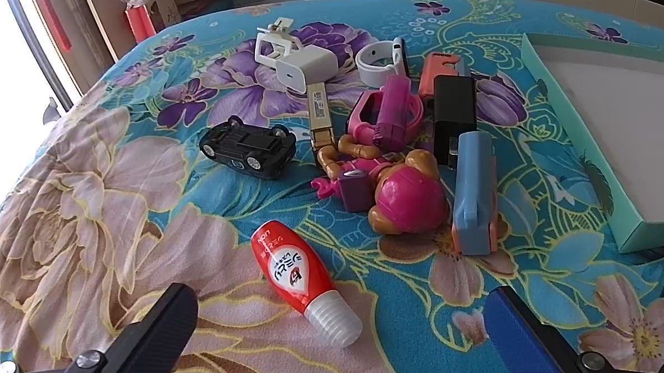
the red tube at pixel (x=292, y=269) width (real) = 2.5 cm
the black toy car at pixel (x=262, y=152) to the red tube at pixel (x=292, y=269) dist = 8.6 cm
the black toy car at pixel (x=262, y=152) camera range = 21.4 cm
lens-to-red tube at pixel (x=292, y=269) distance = 16.0 cm
